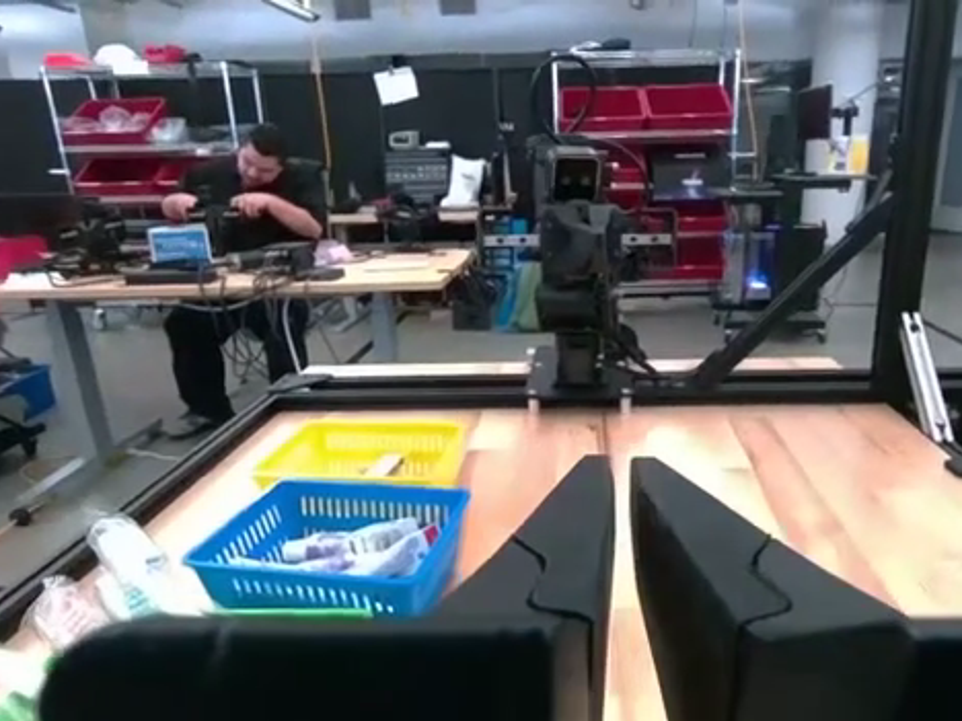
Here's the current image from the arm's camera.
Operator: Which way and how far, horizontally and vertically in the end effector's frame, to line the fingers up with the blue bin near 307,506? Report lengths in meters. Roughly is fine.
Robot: Left: 0.20 m and down: 0.21 m.
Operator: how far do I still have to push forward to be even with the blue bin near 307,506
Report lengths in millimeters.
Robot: 341 mm.
